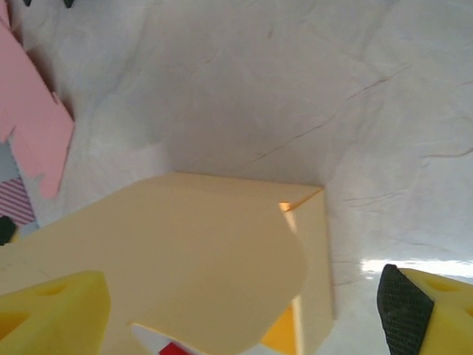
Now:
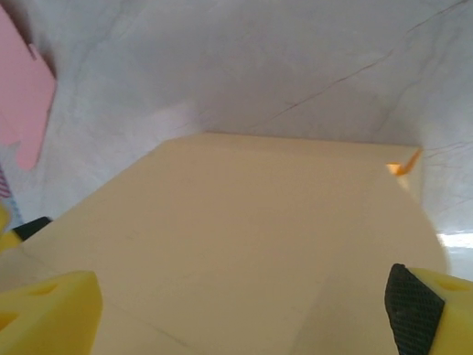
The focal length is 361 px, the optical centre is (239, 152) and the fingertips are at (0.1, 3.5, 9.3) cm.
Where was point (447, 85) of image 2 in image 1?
[377, 146]
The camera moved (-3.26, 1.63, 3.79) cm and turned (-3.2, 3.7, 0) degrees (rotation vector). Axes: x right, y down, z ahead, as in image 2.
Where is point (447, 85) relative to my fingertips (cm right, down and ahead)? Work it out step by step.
In image 1: (377, 146)
Lens distortion: small
Without the rotation = (377, 146) rotated by (3.2, -3.7, 0) degrees = (351, 126)
Shift in x = 351 - 447 = -96 px
Pixels from centre = 351 - 239 = 112 px
Depth = (focal length · move right - pixels from centre · move ahead) / shift = (361 · (-3.26) - 112 · 3.79) / (-96) = (-1176.86 - 424.48) / (-96) = -1601.34 / (-96) = 16.7 cm
Right of the camera ≈ 9.8 cm
Down from the camera ≈ -3.1 cm
Offset = (right, down, depth) - fingertips = (9.8, -3.1, 16.7) - (0.1, 3.5, 9.3) = (9.7, -6.6, 7.4) cm
Between the fingers? no
